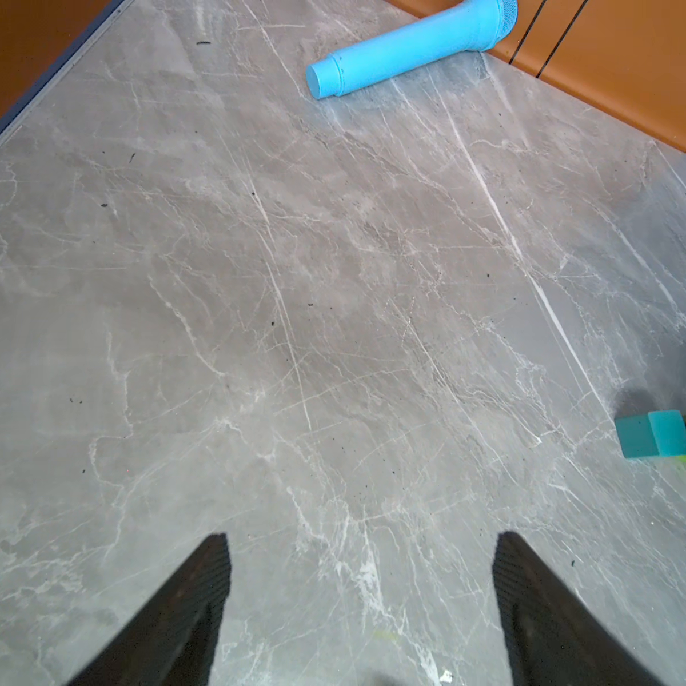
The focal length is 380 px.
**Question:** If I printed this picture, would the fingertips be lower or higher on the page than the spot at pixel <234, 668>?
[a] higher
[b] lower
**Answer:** a

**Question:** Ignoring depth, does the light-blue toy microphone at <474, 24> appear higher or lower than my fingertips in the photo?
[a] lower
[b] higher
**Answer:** b

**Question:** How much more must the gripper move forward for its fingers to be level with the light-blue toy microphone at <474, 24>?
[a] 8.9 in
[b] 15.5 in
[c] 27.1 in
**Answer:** b

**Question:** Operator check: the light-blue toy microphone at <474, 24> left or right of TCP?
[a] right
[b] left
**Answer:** a

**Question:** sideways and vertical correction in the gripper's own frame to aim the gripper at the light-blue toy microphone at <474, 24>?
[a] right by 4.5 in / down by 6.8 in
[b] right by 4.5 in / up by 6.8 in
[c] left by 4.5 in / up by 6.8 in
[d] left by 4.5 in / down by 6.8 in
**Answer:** b

